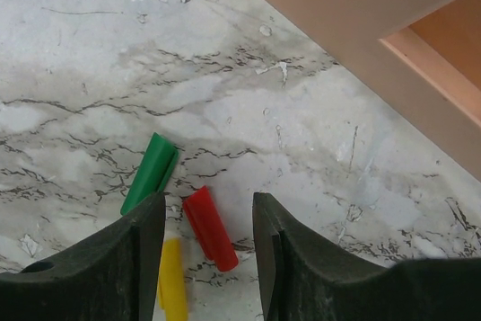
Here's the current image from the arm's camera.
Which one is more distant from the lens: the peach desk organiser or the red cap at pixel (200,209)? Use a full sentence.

Given the peach desk organiser and the red cap at pixel (200,209), the farther one from the lens is the red cap.

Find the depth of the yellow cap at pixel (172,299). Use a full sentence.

The distance between the lens and the yellow cap at pixel (172,299) is 16.7 cm.

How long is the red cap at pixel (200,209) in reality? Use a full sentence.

End to end, the red cap at pixel (200,209) spans about 4.0 cm.

